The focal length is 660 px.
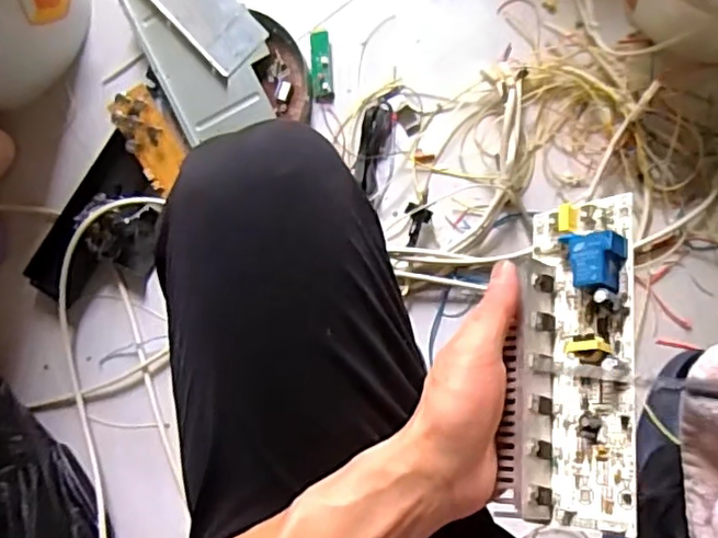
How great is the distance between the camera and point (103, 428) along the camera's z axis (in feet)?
2.728

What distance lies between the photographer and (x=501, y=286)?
380 millimetres

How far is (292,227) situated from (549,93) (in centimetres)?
48.7

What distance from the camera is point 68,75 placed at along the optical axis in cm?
86.5

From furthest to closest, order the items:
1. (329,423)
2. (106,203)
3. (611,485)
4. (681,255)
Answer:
(106,203), (681,255), (329,423), (611,485)

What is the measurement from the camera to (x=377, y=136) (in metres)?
0.770

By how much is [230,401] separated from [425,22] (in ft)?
1.880

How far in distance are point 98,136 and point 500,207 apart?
51.8 cm

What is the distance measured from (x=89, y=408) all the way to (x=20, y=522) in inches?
5.56

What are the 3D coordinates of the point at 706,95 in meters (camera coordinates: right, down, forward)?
(0.373, -0.186, 0.690)

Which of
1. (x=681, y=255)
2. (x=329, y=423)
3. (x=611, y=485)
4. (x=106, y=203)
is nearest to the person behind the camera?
(x=611, y=485)

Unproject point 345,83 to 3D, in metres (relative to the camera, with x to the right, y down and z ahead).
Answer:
(-0.015, -0.222, 0.794)

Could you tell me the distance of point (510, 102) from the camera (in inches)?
27.62

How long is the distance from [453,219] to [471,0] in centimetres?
26.4

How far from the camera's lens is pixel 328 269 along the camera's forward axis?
0.377 metres

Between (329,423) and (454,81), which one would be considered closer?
(329,423)

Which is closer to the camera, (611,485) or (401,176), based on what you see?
(611,485)

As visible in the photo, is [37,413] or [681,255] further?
[37,413]

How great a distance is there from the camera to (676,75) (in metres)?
0.724

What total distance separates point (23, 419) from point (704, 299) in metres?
0.770

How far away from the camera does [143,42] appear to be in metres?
0.809

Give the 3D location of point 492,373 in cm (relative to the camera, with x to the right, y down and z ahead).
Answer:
(7.3, 5.7, 36.0)

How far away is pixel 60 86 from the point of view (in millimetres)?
868
